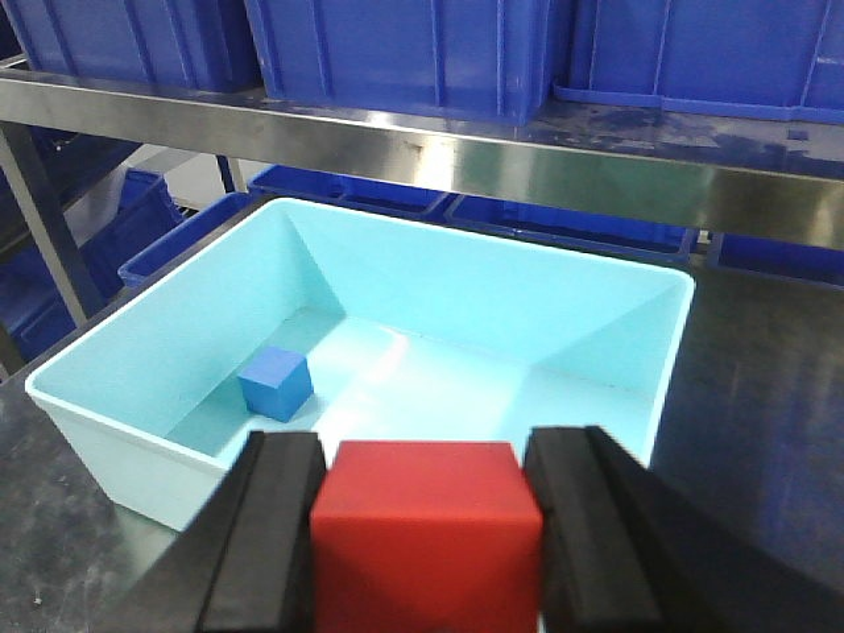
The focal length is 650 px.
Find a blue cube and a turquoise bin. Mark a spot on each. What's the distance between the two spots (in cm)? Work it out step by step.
Blue cube: pixel (277, 388), depth: about 43.1 cm
Turquoise bin: pixel (438, 332), depth: about 51.4 cm
Offset across the image: about 11.3 cm
Depth offset = 51.4 - 43.1 = 8.3 cm
Distance = sqrt(offset across the image^2 + depth offset^2) = sqrt(11.3^2 + 8.3^2) = 14.0 cm
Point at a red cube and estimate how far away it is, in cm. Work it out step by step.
Pixel: (426, 528)
Edge pixels: (313, 537), (540, 537)
Size in pixels = 540 - 313 = 227 px
Actual size: about 3.3 cm
Distance = focal length * actual size / size in pixels = 650 * 3.3 / 227 = 9.4 cm
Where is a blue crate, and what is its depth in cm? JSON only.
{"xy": [168, 42], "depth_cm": 75.1}
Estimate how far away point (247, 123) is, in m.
0.70
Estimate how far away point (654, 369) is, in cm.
44.4
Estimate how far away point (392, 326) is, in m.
0.53
